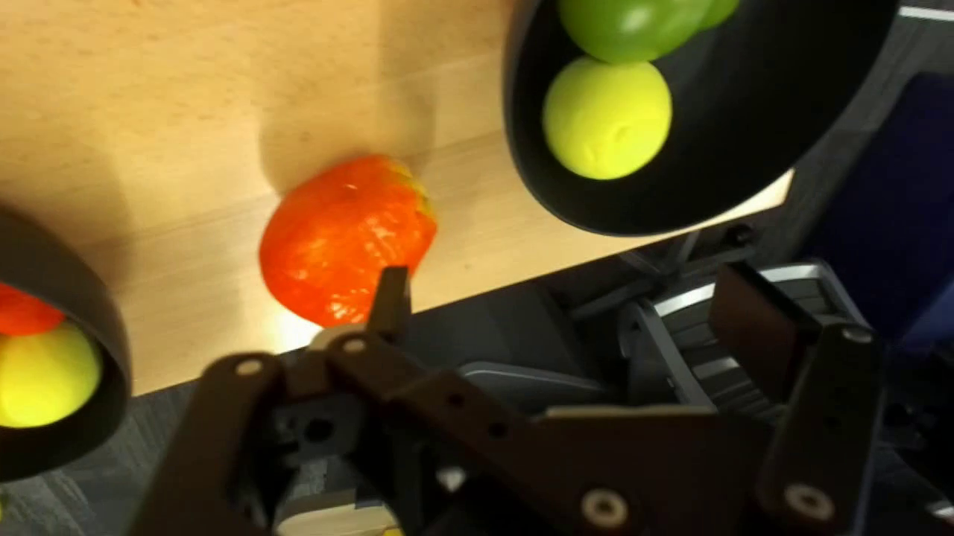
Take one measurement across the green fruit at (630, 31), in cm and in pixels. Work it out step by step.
True size: about 5.2 cm
Edge pixels: (566, 31), (696, 31)
Apparent size = 696 - 566 = 130 px
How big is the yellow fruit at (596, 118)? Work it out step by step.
True size: about 5.7 cm
Edge pixels: (543, 114), (669, 125)
Apparent size = sqrt((669 - 543)^2 + (125 - 114)^2) = 126 px
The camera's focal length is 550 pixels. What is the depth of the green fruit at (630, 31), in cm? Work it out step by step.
Distance from the camera = focal length * true size / apparent size = 550 * 5.2 / 130 = 22.0 cm
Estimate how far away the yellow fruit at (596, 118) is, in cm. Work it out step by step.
Distance from the camera = focal length * true size / apparent size = 550 * 5.7 / 126 = 24.9 cm
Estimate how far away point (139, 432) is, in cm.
175.2
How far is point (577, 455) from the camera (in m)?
0.076
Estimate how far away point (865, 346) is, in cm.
10.3
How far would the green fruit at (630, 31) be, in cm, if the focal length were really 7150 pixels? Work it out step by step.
Distance from the camera = focal length * true size / apparent size = 7150 * 5.2 / 130 = 286.0 cm
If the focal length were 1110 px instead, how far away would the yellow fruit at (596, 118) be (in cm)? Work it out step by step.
Distance from the camera = focal length * true size / apparent size = 1110 * 5.7 / 126 = 50.2 cm
